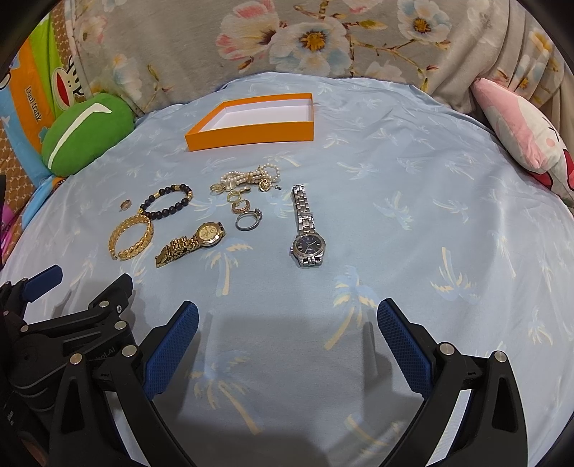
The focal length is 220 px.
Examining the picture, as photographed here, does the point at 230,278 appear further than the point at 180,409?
Yes

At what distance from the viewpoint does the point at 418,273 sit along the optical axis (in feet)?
0.475

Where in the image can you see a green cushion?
(84,133)

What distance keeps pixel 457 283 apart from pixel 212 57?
71.5 centimetres

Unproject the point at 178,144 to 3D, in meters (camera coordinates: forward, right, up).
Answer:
(0.353, -0.205, 0.181)

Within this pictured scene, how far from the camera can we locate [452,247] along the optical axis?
0.516 ft

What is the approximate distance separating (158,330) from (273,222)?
133mm

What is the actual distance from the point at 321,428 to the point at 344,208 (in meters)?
0.173

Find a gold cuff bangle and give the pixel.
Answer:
[131,235]

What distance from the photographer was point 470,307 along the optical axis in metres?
0.118

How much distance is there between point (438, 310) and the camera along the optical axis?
123mm

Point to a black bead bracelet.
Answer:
[167, 201]

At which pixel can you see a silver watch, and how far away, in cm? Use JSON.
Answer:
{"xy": [306, 226], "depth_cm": 18.0}

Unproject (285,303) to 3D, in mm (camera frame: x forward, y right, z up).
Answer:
(140, -2, -40)

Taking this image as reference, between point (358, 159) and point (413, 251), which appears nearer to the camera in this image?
point (413, 251)

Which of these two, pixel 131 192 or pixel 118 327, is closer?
pixel 118 327

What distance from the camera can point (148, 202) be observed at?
22.7 cm

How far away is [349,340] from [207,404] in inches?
3.64

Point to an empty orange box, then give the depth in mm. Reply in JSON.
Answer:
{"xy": [251, 135], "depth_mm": 302}

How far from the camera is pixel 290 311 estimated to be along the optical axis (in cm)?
13.6

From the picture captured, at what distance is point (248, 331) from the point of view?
128mm

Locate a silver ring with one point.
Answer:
[248, 220]

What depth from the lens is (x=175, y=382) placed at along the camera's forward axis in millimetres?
103
